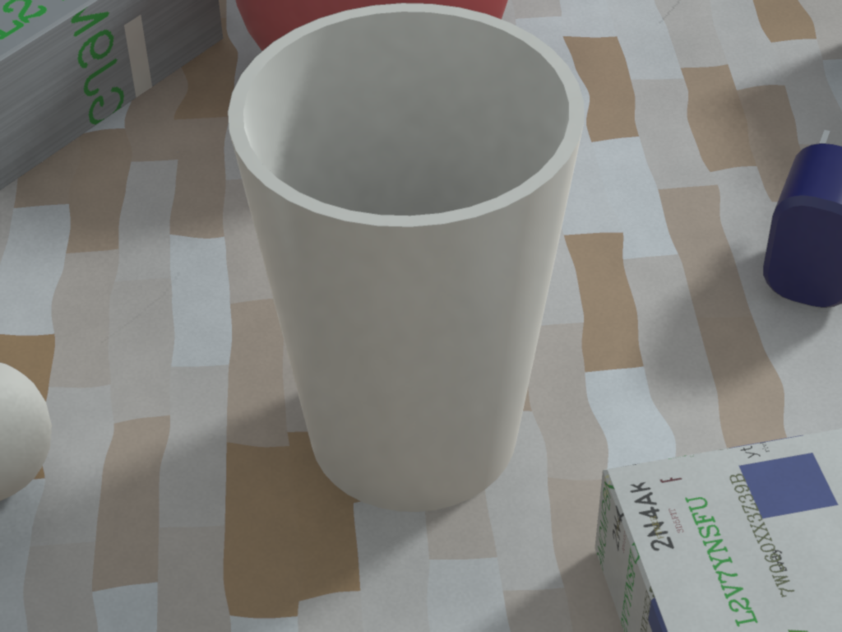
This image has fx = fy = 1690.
Is the cup near (x=409, y=291) located more distant from the camera compared to the spot at pixel (x=381, y=210)? True or false?

False

Estimate the distance from the camera to the spot at pixel (x=463, y=25). A rough figure will do.

Around 36 cm

What depth does the camera see the spot at pixel (x=2, y=49) at? A rough figure will do.

Around 45 cm

